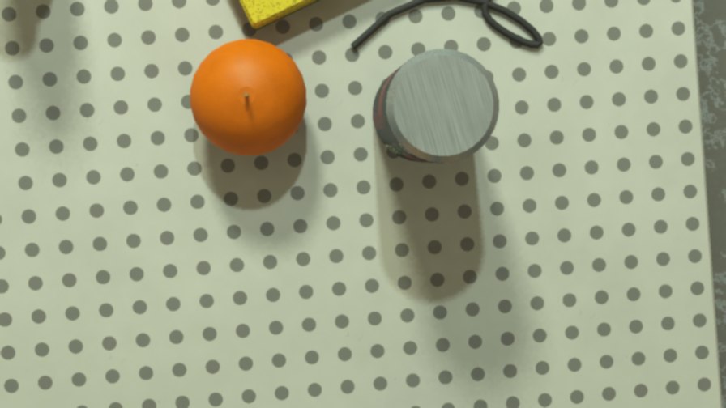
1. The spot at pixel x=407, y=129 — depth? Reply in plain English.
By my estimate, the spot at pixel x=407, y=129 is 690 mm from the camera.
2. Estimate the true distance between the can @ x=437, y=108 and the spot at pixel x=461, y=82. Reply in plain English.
The vector from the can @ x=437, y=108 to the spot at pixel x=461, y=82 has a length of 20 mm.
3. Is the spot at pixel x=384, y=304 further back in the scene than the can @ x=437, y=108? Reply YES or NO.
YES.
